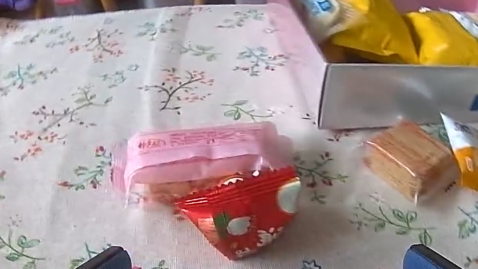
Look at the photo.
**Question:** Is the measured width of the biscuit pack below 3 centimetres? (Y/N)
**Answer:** N.

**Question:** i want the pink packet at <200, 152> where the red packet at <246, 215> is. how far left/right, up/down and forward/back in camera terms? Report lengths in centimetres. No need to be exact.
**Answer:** 2 centimetres right / 2 centimetres down / 4 centimetres back.

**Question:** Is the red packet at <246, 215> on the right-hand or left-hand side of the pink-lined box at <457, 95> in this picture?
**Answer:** Left.

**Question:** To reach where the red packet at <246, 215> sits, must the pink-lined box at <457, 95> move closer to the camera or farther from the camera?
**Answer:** Closer.

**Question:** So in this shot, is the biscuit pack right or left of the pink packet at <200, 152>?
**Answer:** Right.

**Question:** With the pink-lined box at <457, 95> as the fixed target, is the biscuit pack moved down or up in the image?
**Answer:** Up.

